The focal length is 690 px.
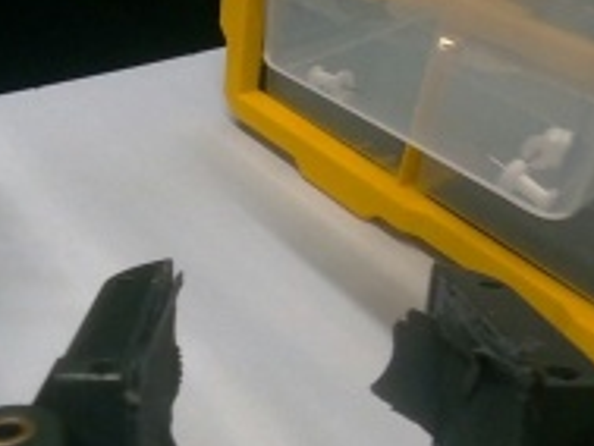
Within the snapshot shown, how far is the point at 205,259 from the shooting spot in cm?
32.6

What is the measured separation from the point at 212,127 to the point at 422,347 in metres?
0.339

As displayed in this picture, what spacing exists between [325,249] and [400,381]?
0.228m

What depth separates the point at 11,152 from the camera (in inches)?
15.06

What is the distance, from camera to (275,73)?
41.0 centimetres

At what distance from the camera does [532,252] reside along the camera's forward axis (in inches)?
12.18

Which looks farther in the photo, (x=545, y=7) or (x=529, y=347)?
(x=545, y=7)

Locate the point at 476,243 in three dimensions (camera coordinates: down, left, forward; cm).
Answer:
(1.0, -8.0, 32.0)

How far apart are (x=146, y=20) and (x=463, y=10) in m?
0.580

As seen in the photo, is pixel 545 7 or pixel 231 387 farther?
pixel 231 387

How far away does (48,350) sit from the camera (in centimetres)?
26.8

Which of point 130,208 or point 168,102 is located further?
point 168,102

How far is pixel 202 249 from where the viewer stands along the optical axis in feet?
1.088

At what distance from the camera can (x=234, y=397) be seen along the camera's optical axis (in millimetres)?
261

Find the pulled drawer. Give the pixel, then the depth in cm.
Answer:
(542, 48), 16.7 cm

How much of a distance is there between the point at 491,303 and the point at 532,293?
22.4cm

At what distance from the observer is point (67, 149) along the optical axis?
391 millimetres

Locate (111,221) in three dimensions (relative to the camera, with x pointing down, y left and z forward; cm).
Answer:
(-0.1, 9.4, 34.0)
